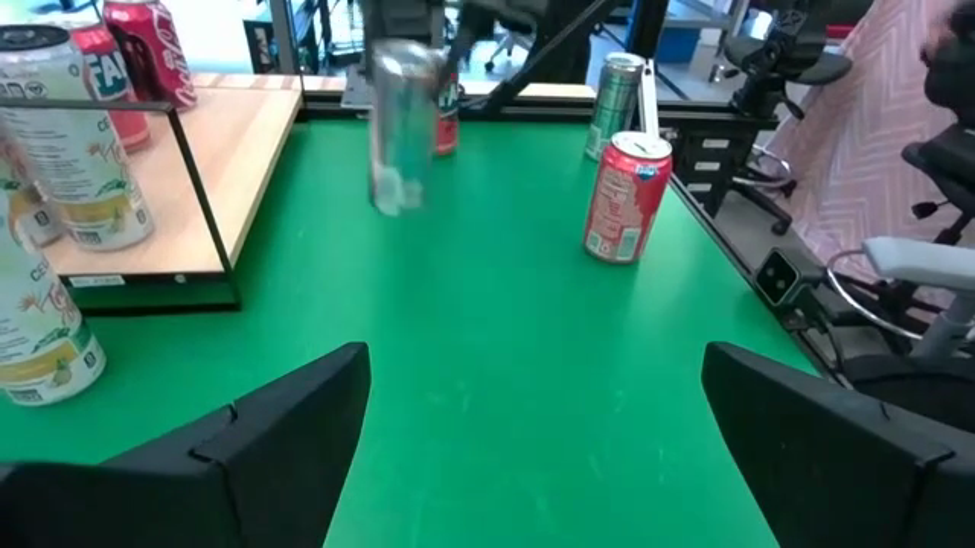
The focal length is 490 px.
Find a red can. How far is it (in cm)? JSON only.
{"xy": [634, 165], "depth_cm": 44.2}
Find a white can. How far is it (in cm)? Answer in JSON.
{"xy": [69, 142], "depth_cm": 33.0}
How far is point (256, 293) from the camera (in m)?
0.437
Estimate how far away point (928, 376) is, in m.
0.710
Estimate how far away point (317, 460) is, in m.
0.081
